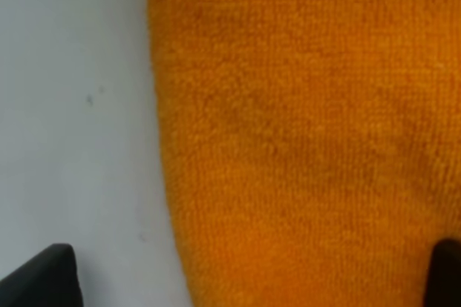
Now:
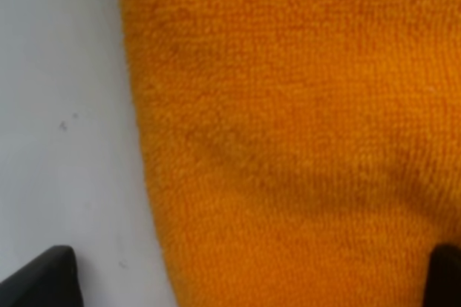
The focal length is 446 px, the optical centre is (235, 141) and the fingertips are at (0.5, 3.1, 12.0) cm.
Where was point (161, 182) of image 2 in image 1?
[175, 148]
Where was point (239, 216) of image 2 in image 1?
[248, 188]
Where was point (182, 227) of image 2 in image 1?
[192, 194]
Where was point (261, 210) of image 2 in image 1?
[270, 182]
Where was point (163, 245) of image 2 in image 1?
[172, 211]
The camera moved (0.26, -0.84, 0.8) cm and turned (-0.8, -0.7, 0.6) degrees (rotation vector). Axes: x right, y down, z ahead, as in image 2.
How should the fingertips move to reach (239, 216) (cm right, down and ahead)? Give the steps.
Match in image 1: (248, 188)
Lens distortion: small
Corrected for the turn = (248, 188) rotated by (0.8, 0.7, -0.6) degrees = (254, 182)
Shift in y = 182 − 216 = -34 px
Pixels from centre = 182 − 141 = 41 px
Depth = (focal length × move down − pixels from centre × move ahead) ÷ shift = (446 × (-0.84) − 41 × 0.8) ÷ (-34) = (-374.64 − 32.8) ÷ (-34) = -407.44 ÷ (-34) = 12.0 cm
Right of the camera = (x − centre x) × depth ÷ focal length = (239 − 235) × 12.0 ÷ 446 = 0.1 cm
Down from the camera = (y − centre y) × depth ÷ focal length = (216 − 141) × 12.0 ÷ 446 = 2.0 cm
Offset = (right, down, depth) − fingertips = (0.1, 2.0, 12.0) − (0.5, 3.1, 12.0) = (-0.4, -1.1, 0.0) cm
Is that point where the fingertips would close? yes
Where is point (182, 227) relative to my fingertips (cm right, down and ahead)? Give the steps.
Match in image 1: (192, 194)
Lens distortion: small
Corrected for the turn = (192, 194) rotated by (0.8, 0.7, -0.6) degrees = (198, 188)
Shift in y = 188 − 227 = -39 px
Pixels from centre = 188 − 141 = 47 px
Depth = (focal length × move down − pixels from centre × move ahead) ÷ shift = (446 × (-0.84) − 47 × 0.8) ÷ (-39) = (-374.64 − 37.6) ÷ (-39) = -412.24 ÷ (-39) = 10.6 cm
Right of the camera = (x − centre x) × depth ÷ focal length = (182 − 235) × 10.6 ÷ 446 = -1.3 cm
Down from the camera = (y − centre y) × depth ÷ focal length = (227 − 141) × 10.6 ÷ 446 = 2.0 cm
Offset = (right, down, depth) − fingertips = (-1.3, 2.0, 10.6) − (0.5, 3.1, 12.0) = (-1.8, -1.1, -1.4) cm
Is that point where the fingertips would close? maybe
